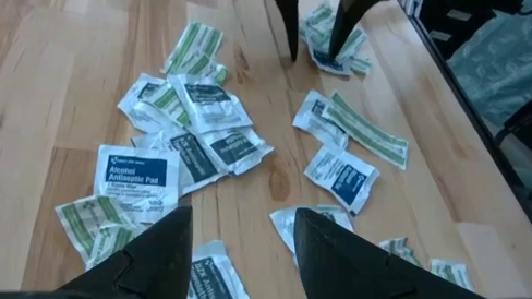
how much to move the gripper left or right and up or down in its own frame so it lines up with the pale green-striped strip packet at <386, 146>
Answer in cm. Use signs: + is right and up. (14.1, -3.4)
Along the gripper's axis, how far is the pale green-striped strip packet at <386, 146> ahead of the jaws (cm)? 20.4
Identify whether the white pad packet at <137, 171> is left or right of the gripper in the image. left
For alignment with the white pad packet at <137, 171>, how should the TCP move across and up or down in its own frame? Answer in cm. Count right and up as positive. (-6.0, -2.4)
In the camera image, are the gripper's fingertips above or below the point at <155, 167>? below
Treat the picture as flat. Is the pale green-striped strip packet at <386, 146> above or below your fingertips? above
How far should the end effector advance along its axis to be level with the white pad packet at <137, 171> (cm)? 11.3
